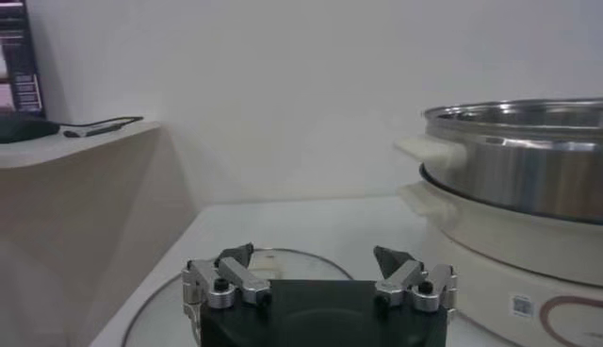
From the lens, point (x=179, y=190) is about 73.0 centimetres away.
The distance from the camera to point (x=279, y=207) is 69.1 centimetres.
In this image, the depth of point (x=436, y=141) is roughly 31.8 centimetres.
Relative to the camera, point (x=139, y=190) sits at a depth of 73.3 centimetres.
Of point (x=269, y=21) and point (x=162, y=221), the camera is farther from point (x=162, y=221).
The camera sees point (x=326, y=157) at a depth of 69.9 centimetres.
